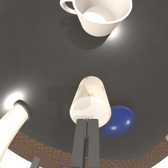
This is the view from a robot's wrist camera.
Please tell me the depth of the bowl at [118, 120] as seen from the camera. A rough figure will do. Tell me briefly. I'd say 276 mm.
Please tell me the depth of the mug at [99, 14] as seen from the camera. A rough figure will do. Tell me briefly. I'd say 179 mm.
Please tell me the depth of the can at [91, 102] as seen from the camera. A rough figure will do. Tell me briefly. I'd say 125 mm.
